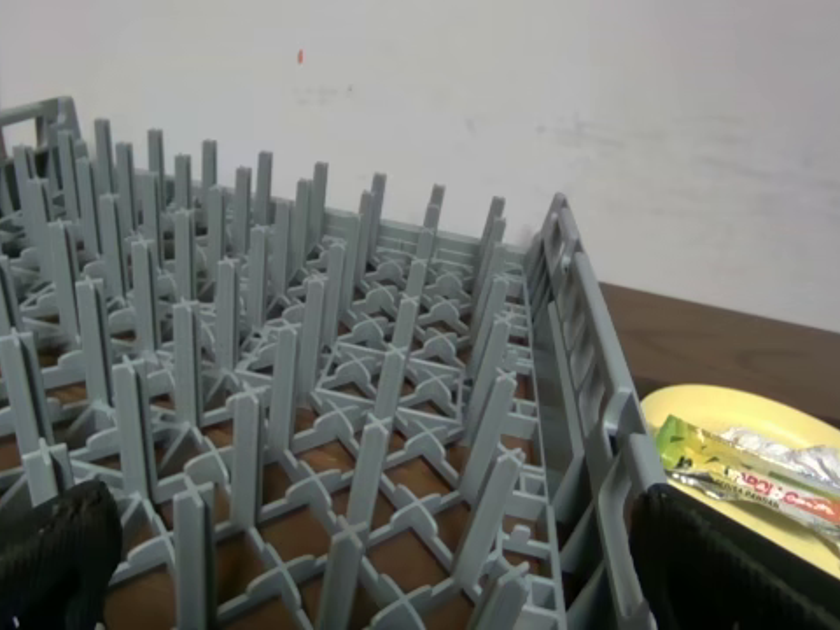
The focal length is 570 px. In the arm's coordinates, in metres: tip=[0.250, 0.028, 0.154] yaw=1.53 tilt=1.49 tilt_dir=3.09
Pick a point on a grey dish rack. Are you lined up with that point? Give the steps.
Grey dish rack: pixel (139, 329)
Where the gripper would land, going straight down: below the image
Gap right in the image ≈ -0.129 m
Gap up in the image ≈ 0.245 m
Image right, in the arm's axes = (cos(yaw), sin(yaw)) = (cos(1.53), sin(1.53)) = (0.041, 0.999)
Image up, in the arm's axes = (-sin(yaw), cos(yaw)) = (-0.999, 0.041)
Move = gap right · image right + gap up · image up = -0.129 · (0.041, 0.999) + 0.245 · (-0.999, 0.041) = (-0.250, -0.119) m
Goal = tip + move = (0.250, 0.028) + (-0.250, -0.119) = (0.000, -0.091) m
Length of the move = √((-0.250)² + (-0.119)²) = 0.277 m
Lined up (within 0.02 m)? 0.277 ≥ 0.02, so no
